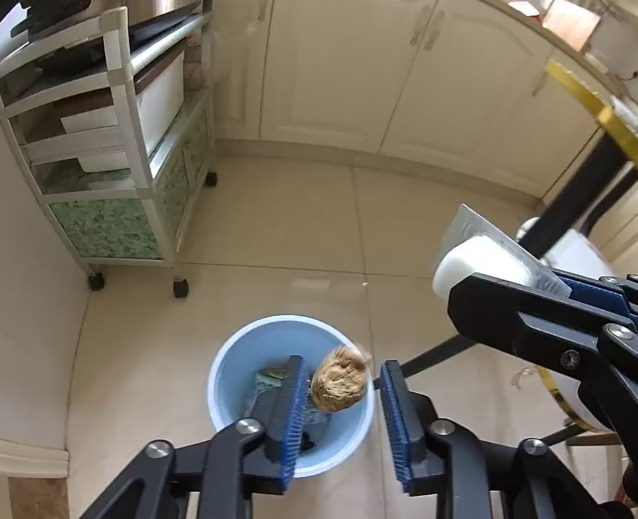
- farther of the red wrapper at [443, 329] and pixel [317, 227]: Can't see any red wrapper
- larger camera distance pixel [136, 273] or pixel [135, 401]: Pixel [136, 273]
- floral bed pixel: Not visible
- measured depth of pixel [477, 169]: 111 cm
- white wheeled shelf cart (x, y): [116, 141]
